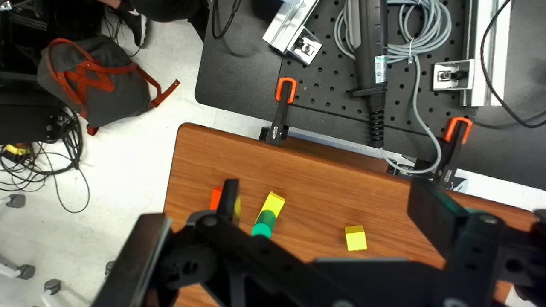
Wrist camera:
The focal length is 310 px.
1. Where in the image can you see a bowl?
No bowl visible.
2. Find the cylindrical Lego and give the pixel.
x=267, y=219
